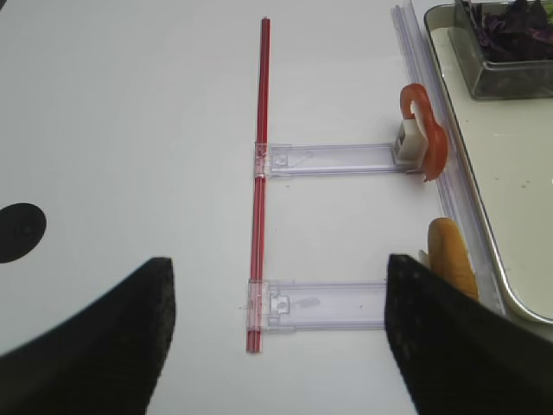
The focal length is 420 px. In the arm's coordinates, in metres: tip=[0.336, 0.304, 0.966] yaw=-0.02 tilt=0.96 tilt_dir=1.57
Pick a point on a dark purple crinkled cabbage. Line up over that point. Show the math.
Dark purple crinkled cabbage: pixel (515, 35)
Where the gripper would land: (284, 394)
Error right in the image ≈ 0.245 m
Error up in the image ≈ 0.330 m
Image right, in the arm's axes = (cos(yaw), sin(yaw)) = (cos(-0.02), sin(-0.02)) = (1.000, -0.020)
Image up, in the arm's axes = (-sin(yaw), cos(yaw)) = (0.020, 1.000)
Move = error right · image right + error up · image up = 0.245 · (1.000, -0.020) + 0.330 · (0.020, 1.000) = (0.252, 0.325) m
Target = tip + move = (0.336, 0.304) + (0.252, 0.325) = (0.588, 0.629) m
Length of the move = √(0.252² + 0.325²) = 0.411 m
Already lined up (within 0.02 m)? 0.411 ≥ 0.02, so no
